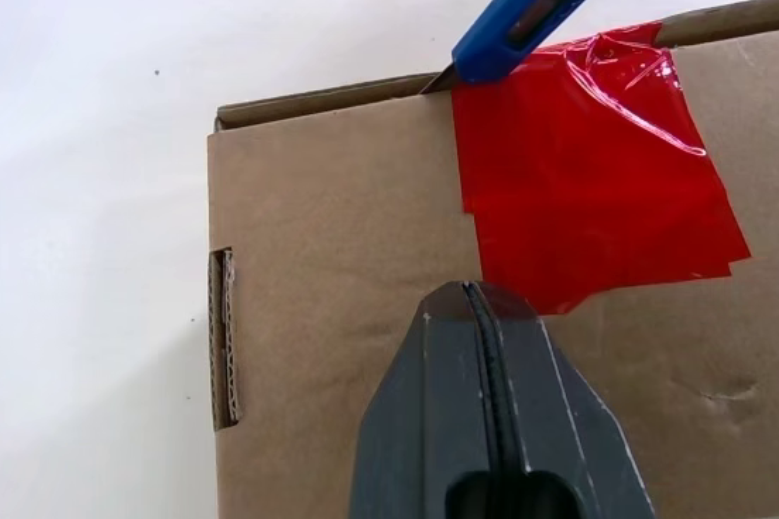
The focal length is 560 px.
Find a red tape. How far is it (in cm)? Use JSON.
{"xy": [593, 164], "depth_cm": 11.0}
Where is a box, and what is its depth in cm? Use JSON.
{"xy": [330, 229], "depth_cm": 11.1}
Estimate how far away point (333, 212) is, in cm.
11.2
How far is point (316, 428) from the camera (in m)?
0.098
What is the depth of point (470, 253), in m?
0.107
